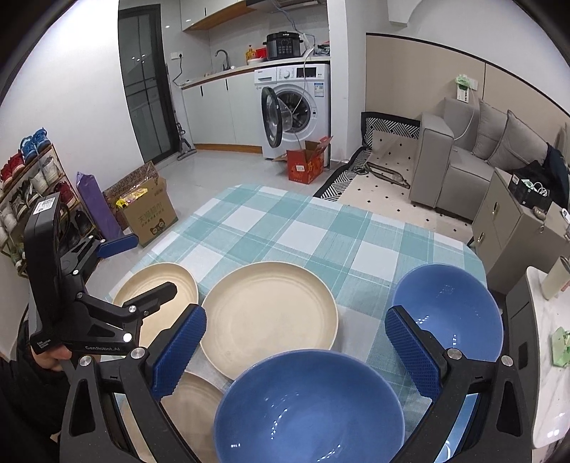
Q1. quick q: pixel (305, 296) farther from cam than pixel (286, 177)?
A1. No

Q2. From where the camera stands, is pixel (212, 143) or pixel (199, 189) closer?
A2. Pixel (199, 189)

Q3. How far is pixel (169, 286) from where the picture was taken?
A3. 17cm

